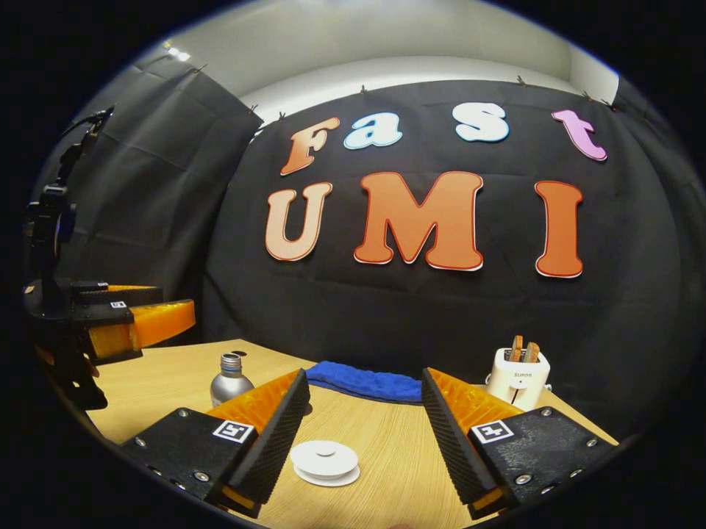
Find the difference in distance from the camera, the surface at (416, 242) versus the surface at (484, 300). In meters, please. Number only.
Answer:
0.097
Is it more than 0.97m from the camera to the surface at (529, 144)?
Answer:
no
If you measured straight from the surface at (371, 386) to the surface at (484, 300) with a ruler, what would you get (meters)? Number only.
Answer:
0.393
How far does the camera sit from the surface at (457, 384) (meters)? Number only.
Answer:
0.107
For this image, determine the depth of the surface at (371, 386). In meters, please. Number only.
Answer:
0.542
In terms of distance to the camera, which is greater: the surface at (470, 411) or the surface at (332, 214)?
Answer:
surface at (332, 214)
